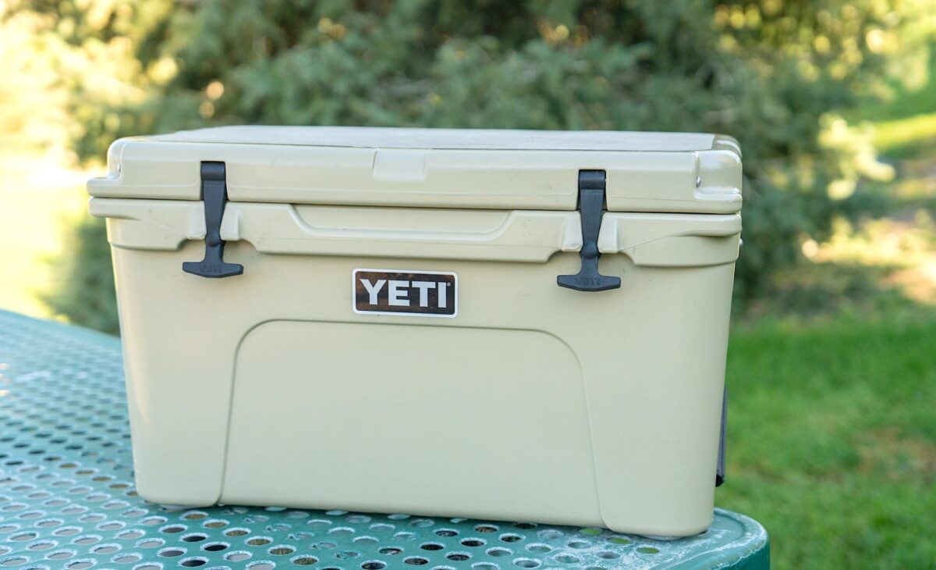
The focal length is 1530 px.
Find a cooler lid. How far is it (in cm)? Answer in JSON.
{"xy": [434, 169], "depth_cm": 147.4}
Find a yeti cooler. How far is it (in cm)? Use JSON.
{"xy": [425, 318], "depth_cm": 151.6}
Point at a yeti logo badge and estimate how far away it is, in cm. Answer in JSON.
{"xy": [404, 293], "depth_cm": 151.3}
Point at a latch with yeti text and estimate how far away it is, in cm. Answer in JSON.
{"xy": [590, 235], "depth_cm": 145.8}
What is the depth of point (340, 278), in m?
1.526
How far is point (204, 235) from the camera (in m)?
1.514
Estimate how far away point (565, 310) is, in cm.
149.2
